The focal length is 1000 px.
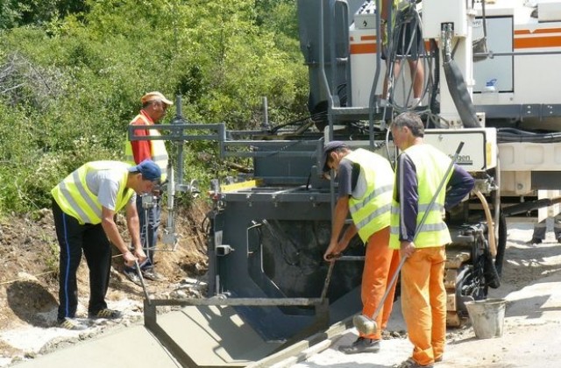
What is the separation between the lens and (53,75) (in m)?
13.3

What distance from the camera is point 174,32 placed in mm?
15719

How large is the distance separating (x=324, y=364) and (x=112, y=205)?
2438 millimetres

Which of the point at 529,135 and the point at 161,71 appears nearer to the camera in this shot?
the point at 529,135

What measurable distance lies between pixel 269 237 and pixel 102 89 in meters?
4.64

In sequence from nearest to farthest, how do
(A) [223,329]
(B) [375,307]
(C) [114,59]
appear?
(B) [375,307] < (A) [223,329] < (C) [114,59]

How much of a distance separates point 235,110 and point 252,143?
602 cm

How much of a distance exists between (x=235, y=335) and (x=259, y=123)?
6.72 m

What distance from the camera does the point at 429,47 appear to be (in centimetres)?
927

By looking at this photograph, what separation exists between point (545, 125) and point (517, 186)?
0.84 metres

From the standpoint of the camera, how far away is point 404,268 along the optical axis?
709cm

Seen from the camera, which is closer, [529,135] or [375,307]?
[375,307]

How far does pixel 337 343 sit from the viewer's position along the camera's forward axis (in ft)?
26.0

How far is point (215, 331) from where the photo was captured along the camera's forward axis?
907 centimetres

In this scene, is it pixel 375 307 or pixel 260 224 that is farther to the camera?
pixel 260 224

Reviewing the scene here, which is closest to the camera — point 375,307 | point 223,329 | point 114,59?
point 375,307

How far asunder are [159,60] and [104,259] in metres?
6.28

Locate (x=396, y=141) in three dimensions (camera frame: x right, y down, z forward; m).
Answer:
(0.84, -0.31, 7.25)

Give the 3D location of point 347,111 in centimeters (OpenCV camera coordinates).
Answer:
(61, -65, 900)

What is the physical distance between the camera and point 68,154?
1153 cm

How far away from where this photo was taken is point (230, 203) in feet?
30.6

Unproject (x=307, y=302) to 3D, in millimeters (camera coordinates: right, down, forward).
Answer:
(228, 1012, 8492)

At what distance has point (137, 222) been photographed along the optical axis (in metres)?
8.88
